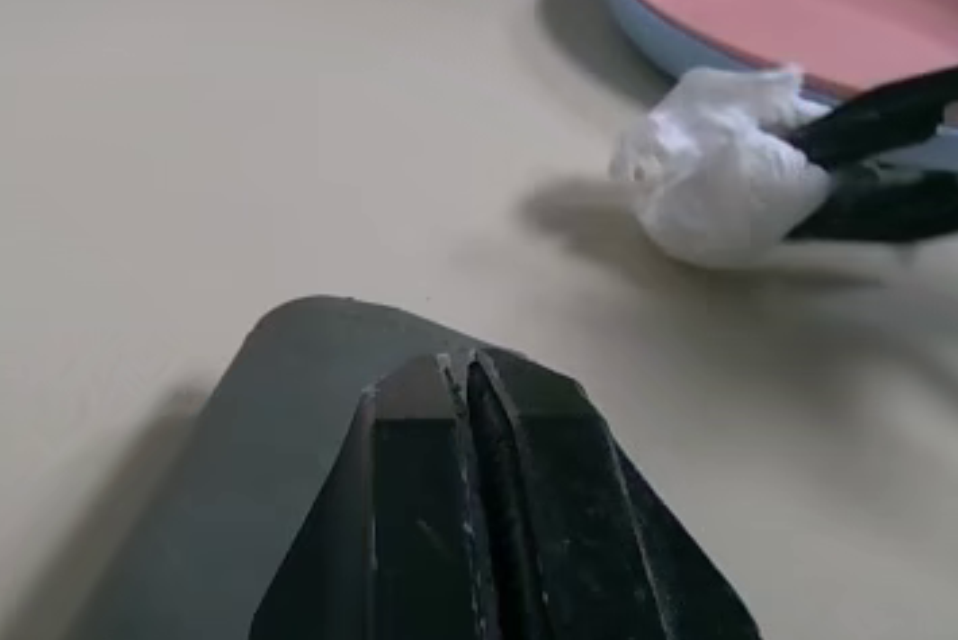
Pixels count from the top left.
The white tissue: how wide? Measure in m. Return JSON.
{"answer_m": 0.053}

What's farther from the viewpoint: the white tissue or the light blue plate? Return JSON.
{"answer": "light blue plate"}

